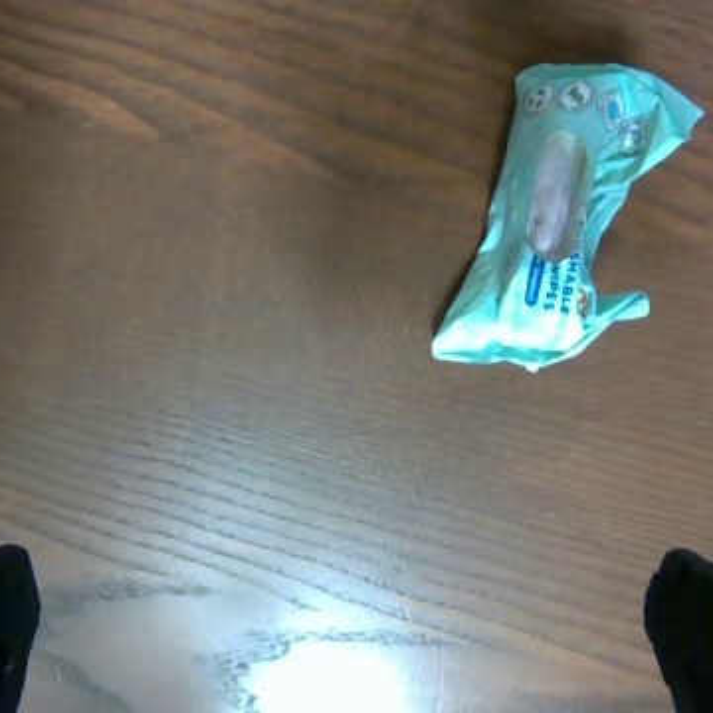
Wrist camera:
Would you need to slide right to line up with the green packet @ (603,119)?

Yes.

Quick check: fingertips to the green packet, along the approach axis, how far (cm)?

16.6

